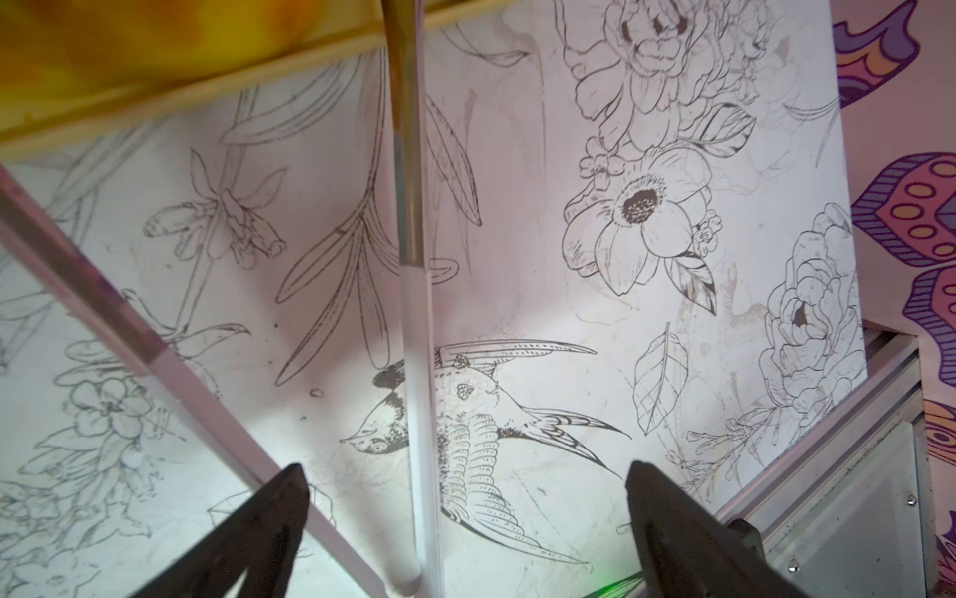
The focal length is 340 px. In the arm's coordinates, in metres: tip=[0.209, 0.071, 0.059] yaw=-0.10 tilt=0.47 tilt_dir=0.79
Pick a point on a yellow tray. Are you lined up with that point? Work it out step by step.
Yellow tray: at (353, 36)
Where the gripper would land: (433, 404)
Offset right in the picture: about -0.029 m
Offset up in the picture: about 0.130 m
Picture right, in the arm's axes = (cos(yaw), sin(yaw)) = (cos(-0.10), sin(-0.10)) = (0.995, -0.100)
Picture up, in the arm's axes = (-sin(yaw), cos(yaw)) = (0.100, 0.995)
Move = offset right * picture right + offset up * picture up = -0.029 * (0.995, -0.100) + 0.130 * (0.100, 0.995) = (-0.016, 0.132) m
New position = tip + move = (0.209, 0.071) + (-0.016, 0.132) = (0.193, 0.203) m
Length of the move = sqrt((-0.016)^2 + 0.132^2) = 0.133 m
Lined up (within 0.02 m)? 0.133 >= 0.02, so no
